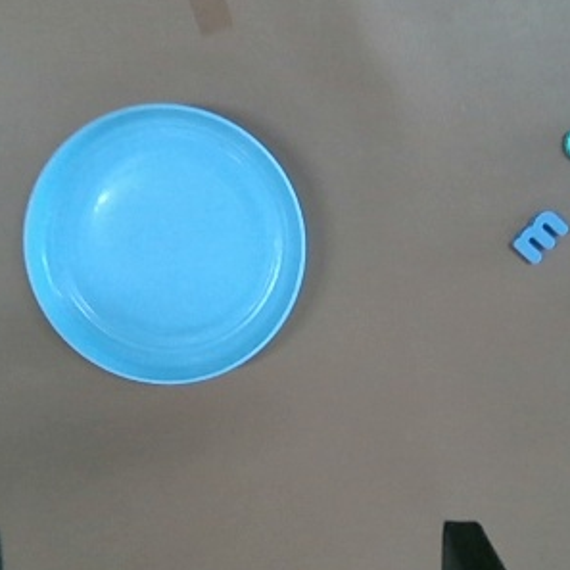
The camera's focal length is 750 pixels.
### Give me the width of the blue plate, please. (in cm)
19.8 centimetres.

